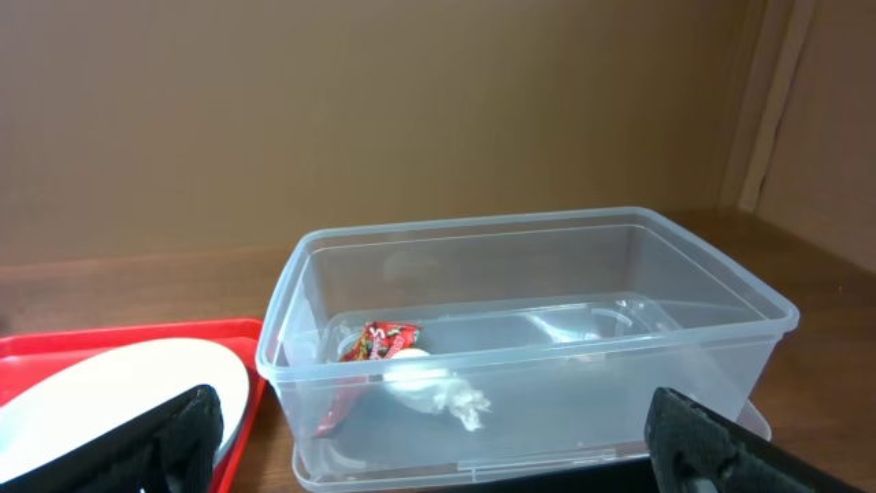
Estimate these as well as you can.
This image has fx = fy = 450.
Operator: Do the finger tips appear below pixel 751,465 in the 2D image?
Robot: no
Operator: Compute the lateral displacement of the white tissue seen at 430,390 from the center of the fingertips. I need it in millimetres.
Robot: 3 to the left
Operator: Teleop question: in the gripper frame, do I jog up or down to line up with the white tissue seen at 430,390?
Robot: down
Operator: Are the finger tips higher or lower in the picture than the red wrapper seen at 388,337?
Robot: lower
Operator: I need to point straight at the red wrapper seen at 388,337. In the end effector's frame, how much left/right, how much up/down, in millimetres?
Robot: 42 to the left / 164 down
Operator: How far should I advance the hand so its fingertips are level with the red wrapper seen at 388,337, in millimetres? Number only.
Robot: 248
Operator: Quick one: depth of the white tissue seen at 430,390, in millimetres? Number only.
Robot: 242
